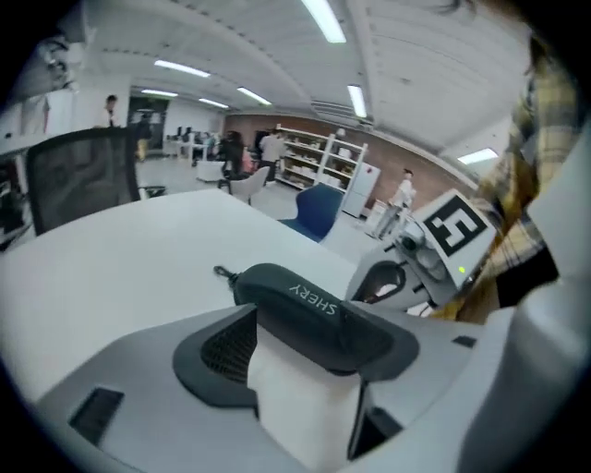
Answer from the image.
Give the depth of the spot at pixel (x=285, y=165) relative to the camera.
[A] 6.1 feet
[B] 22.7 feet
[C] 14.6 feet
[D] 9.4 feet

C

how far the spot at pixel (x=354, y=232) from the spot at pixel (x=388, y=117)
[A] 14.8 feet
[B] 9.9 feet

B

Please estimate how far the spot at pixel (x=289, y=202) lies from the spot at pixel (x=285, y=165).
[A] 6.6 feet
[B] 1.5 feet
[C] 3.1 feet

A

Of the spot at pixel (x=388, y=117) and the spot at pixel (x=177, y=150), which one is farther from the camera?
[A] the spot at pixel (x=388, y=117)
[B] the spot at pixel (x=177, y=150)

B

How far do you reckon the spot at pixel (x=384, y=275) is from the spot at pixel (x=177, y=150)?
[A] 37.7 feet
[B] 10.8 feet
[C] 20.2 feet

C

